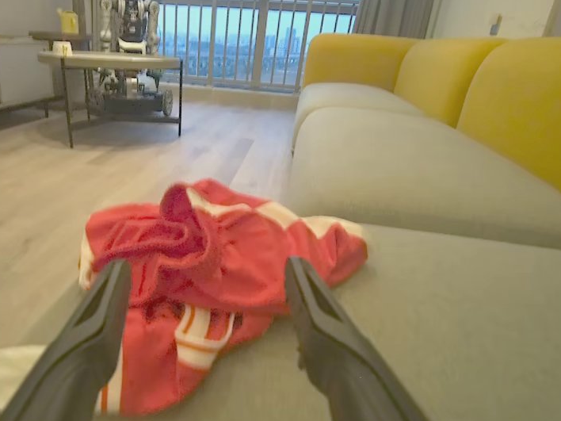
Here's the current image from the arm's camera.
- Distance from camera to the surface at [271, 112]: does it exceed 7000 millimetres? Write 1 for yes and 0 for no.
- 0
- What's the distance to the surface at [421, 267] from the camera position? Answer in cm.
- 44.4 centimetres
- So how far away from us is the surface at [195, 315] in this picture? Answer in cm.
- 28.2 centimetres
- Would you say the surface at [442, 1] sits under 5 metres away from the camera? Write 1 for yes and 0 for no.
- 1
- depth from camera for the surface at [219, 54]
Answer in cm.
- 405.4 centimetres
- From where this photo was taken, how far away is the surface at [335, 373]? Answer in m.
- 0.077 metres
